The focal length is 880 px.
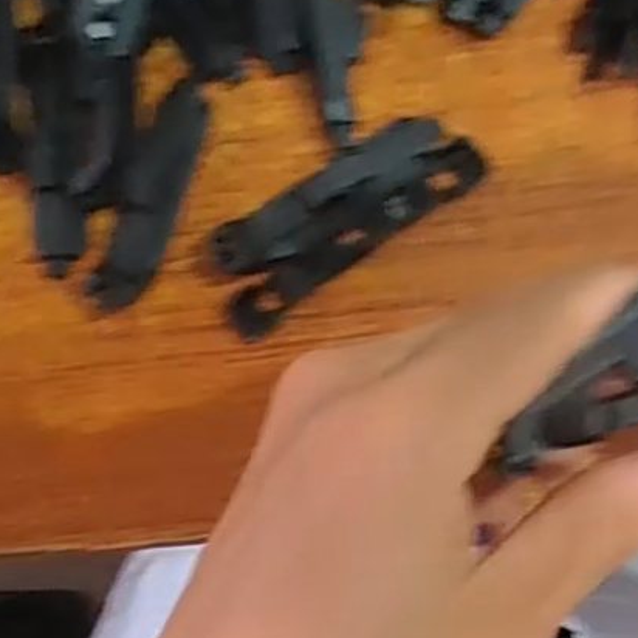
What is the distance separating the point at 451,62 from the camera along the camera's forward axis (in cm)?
27.5

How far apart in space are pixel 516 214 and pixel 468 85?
1.66 inches

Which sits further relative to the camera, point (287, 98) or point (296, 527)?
point (287, 98)

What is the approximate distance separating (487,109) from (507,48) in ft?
0.06

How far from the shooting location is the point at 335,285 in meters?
0.27

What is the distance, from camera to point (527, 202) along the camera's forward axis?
0.27 meters

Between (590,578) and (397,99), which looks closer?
(590,578)

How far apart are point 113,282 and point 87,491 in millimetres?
64

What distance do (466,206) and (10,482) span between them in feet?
0.53

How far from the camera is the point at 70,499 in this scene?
0.27 m

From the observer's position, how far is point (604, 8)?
0.27m

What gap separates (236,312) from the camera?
0.871 feet

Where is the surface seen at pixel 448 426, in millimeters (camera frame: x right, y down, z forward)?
(21, 17, 142)

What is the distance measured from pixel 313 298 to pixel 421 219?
1.57 inches

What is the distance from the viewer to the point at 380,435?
0.468ft

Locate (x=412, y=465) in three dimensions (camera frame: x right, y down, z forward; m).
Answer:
(0.015, 0.024, 0.142)

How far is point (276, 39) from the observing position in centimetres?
26.9

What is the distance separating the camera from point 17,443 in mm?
268

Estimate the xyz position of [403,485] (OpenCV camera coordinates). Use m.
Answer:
(0.014, 0.027, 0.142)

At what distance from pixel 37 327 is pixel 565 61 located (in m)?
0.18

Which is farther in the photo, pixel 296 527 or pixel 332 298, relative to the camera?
pixel 332 298
